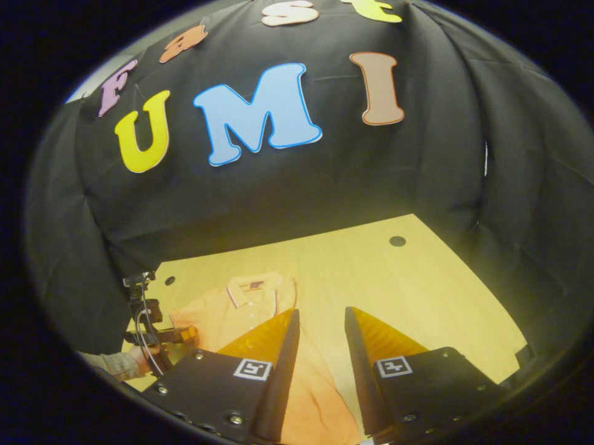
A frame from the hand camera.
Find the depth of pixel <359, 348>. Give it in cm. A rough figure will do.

9 cm.

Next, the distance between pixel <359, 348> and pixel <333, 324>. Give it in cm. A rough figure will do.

34 cm.

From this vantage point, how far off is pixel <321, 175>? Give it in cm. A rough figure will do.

68 cm.

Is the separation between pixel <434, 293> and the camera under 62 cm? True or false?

True.

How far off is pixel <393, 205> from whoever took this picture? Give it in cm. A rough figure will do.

72 cm.

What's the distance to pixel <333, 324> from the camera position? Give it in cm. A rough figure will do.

38 cm.

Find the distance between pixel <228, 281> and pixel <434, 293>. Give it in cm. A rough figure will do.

61 cm.

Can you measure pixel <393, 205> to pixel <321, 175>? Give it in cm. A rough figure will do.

32 cm.

